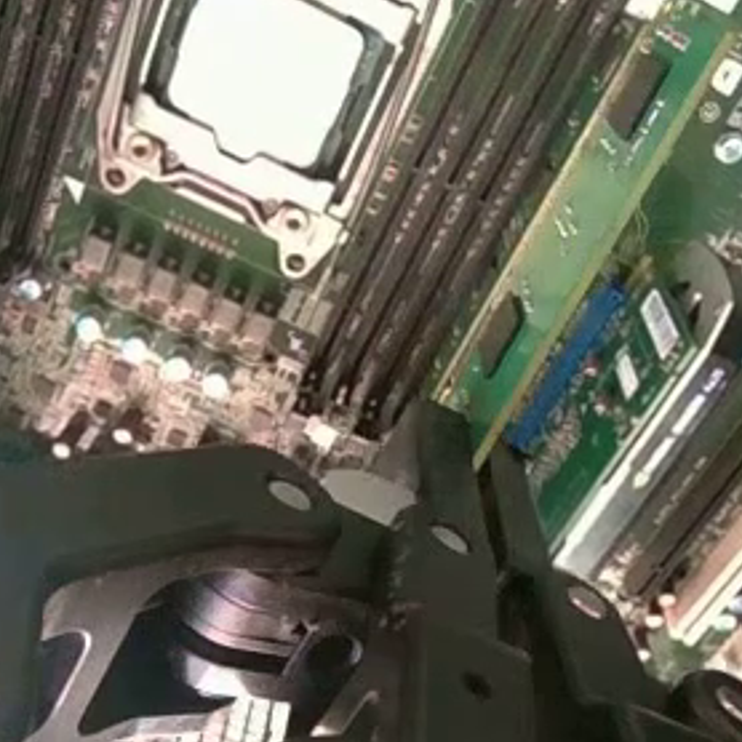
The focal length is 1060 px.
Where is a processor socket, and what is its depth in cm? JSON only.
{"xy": [281, 28], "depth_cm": 26.9}
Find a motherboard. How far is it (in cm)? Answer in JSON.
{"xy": [700, 188], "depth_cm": 29.1}
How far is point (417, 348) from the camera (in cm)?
32.0
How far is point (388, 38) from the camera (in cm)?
27.0
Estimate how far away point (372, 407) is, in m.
0.327
